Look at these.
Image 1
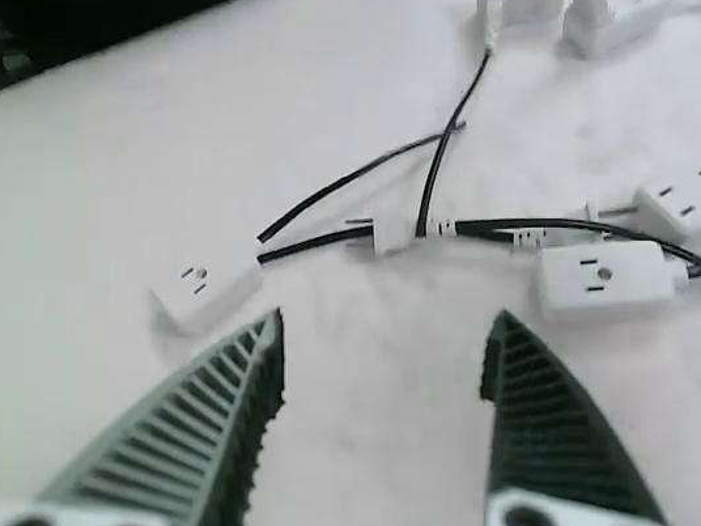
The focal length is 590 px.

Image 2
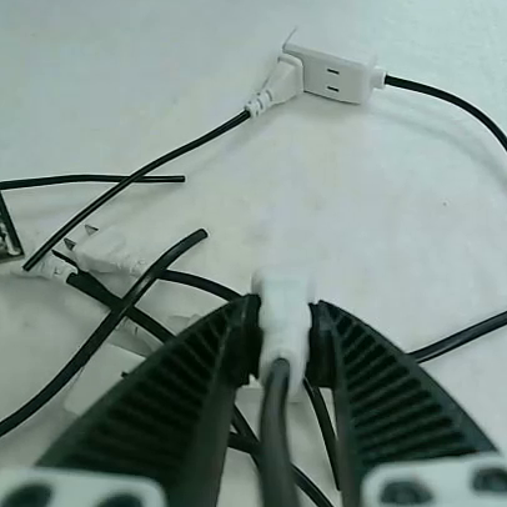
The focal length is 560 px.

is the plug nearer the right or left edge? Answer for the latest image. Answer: right
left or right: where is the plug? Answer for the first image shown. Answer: right
